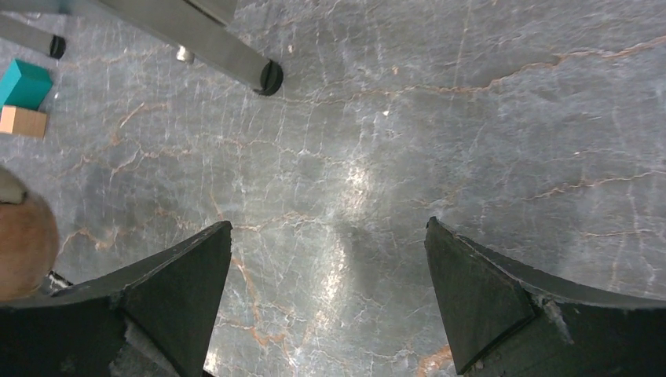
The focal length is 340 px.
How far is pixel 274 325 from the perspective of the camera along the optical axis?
0.690ft

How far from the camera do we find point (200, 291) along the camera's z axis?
11.2 cm

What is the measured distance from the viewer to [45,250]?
0.702ft

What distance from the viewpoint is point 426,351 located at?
17.2 centimetres

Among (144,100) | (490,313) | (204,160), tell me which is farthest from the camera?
(144,100)

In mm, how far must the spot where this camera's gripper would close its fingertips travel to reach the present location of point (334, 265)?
54

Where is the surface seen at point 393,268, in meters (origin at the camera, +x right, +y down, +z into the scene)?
(0.033, 0.042, 0.181)

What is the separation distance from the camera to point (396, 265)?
0.593ft

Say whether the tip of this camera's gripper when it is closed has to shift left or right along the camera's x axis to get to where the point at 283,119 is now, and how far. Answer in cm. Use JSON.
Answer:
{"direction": "left", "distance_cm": 2.9}

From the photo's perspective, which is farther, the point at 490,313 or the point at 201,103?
the point at 201,103

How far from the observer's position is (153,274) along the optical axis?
0.285 feet

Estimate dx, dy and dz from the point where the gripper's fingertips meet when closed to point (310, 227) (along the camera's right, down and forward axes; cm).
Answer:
(-1.1, 0.6, 5.4)

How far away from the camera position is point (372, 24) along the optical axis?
194mm

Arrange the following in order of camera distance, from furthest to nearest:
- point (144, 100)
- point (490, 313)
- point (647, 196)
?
1. point (144, 100)
2. point (647, 196)
3. point (490, 313)

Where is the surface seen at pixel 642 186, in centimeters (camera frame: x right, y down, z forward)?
(12.9, -0.1, 14.0)

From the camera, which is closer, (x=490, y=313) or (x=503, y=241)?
(x=490, y=313)

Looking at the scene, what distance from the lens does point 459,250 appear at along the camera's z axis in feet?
0.36

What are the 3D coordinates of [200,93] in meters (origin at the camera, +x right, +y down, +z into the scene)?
(-0.096, -0.070, 0.248)

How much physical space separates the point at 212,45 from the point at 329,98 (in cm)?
7.0

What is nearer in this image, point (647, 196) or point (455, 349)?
point (455, 349)

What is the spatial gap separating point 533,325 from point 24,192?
0.27 meters

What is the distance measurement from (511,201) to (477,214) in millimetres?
16

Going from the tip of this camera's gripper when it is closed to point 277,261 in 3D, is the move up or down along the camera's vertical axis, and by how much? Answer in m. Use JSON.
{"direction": "down", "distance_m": 0.028}

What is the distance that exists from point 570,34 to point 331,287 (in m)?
0.17

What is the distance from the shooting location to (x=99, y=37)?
0.30m

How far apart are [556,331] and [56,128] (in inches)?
16.40

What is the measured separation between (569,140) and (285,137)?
0.15 metres
